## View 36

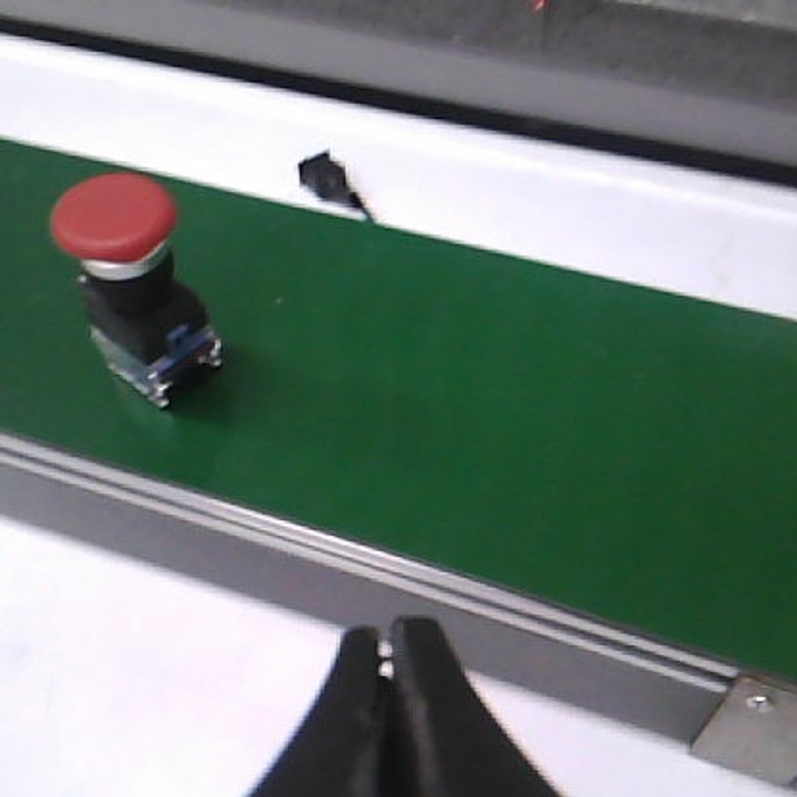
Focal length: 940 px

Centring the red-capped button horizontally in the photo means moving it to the right.
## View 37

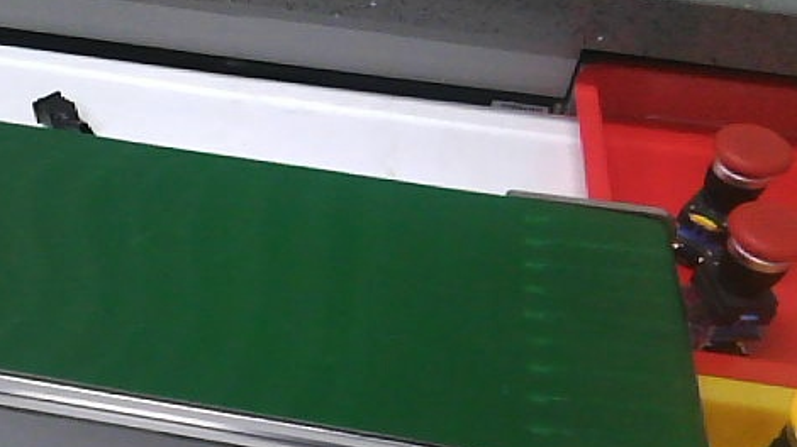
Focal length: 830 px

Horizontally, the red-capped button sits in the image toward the right.
